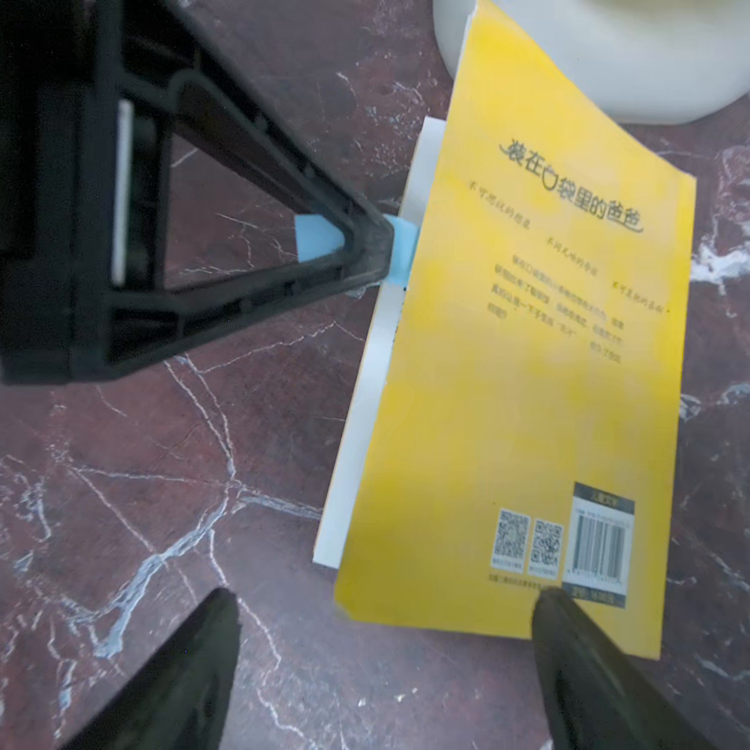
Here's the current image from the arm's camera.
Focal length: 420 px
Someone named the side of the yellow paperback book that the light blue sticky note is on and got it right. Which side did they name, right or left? left
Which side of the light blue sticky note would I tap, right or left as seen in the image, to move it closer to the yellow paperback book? left
